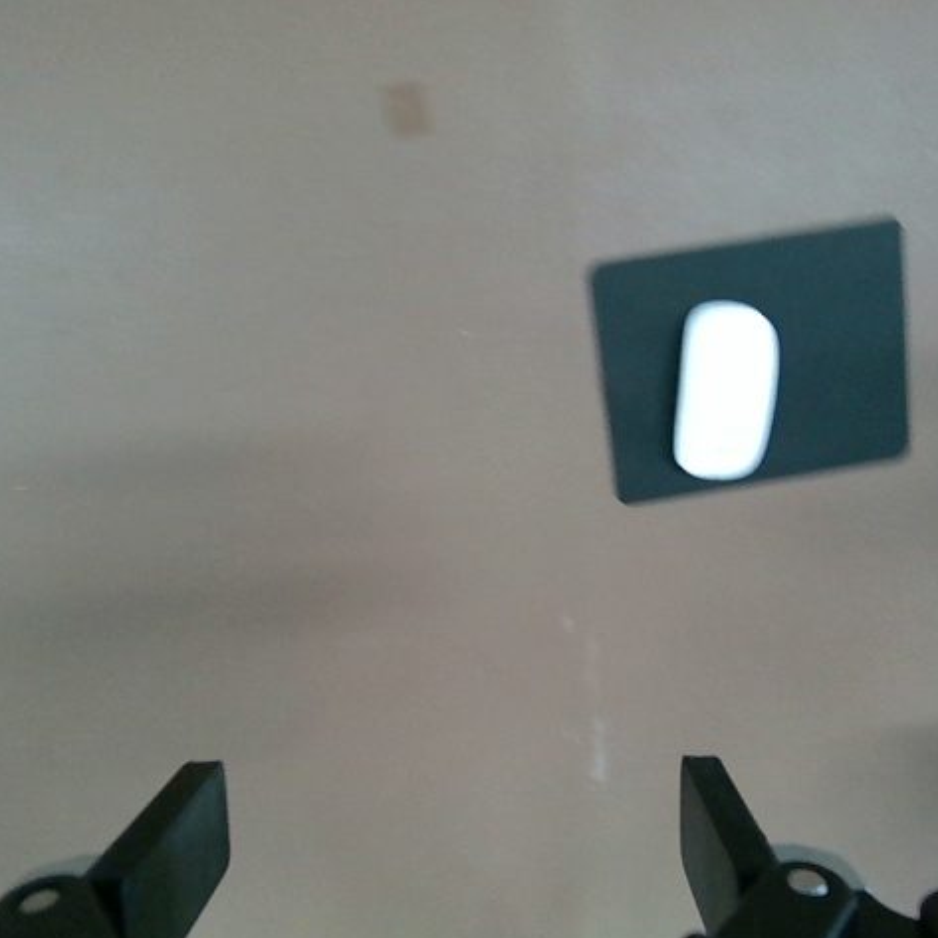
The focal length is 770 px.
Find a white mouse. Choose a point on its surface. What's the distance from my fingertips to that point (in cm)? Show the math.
Where the fingertips would meet: at (457, 773), depth ≈ 16.4 cm
White mouse: at (726, 395), depth ≈ 49.3 cm
Ahead = object depth - fingertip depth = 49.3 - 16.4 = 32.9 cm
Right of the fingertips ≈ 15.2 cm
Down from the fingertips ≈ -11.8 cm
Straight-line distance = √(ahead² + right² + down²) = √(32.9² + 15.2² + (-11.8)²) = 38.1 cm
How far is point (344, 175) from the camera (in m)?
0.47
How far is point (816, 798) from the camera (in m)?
0.59
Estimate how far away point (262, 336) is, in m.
0.49
